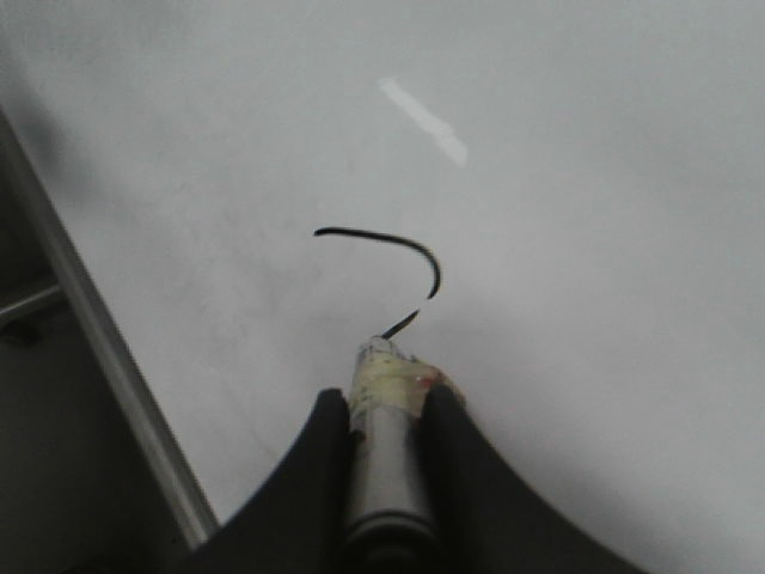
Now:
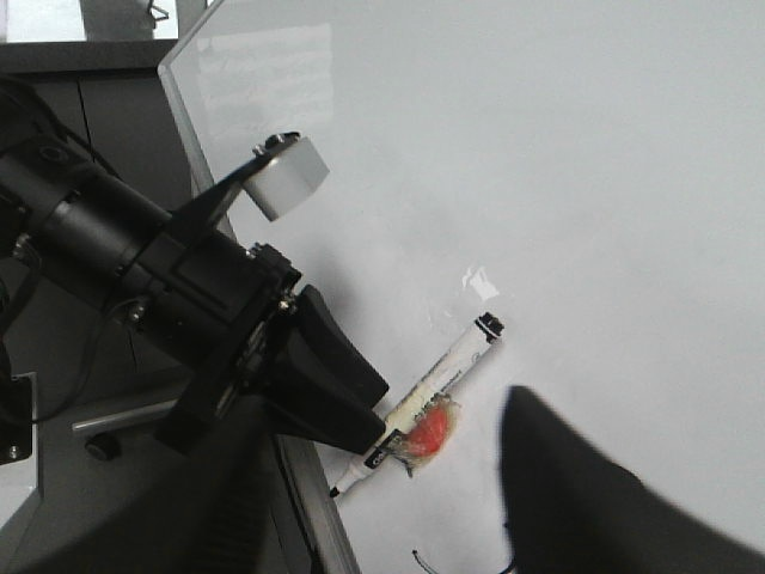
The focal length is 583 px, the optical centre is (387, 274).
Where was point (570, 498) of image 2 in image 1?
on the gripper
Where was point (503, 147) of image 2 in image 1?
out of view
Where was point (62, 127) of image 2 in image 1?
moved
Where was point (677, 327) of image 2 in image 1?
[462, 30]
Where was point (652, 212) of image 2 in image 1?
out of view
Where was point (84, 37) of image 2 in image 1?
out of view
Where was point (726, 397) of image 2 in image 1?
[522, 112]
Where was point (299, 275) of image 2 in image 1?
moved
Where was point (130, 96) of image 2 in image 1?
out of view
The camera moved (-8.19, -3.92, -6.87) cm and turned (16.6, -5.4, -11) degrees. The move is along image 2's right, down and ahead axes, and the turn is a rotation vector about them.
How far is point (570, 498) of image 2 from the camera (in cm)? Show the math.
Same point in image 1: it moves with the camera, so can't triangulate
Depth by eye ≈ 7.7 cm
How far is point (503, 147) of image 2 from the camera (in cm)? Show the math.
Same point in image 1: out of view, so can't triangulate
Depth by eye ≈ 37.8 cm
